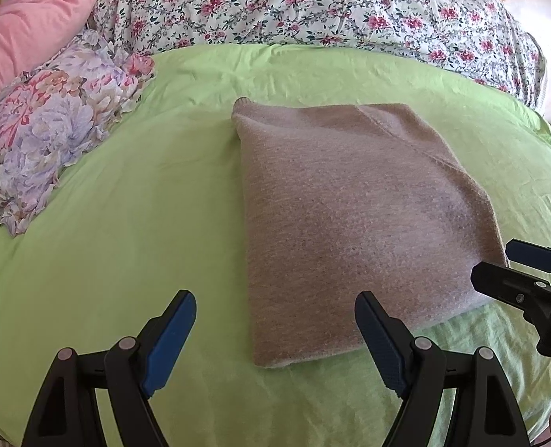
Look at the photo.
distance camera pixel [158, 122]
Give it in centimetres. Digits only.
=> 36.2
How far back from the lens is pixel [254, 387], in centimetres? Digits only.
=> 13.8
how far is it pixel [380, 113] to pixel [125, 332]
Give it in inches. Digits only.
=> 14.1
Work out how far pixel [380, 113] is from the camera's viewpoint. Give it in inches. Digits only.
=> 10.4
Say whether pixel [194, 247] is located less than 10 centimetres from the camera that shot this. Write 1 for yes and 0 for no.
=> 0
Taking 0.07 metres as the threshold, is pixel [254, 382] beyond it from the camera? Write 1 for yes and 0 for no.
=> 1
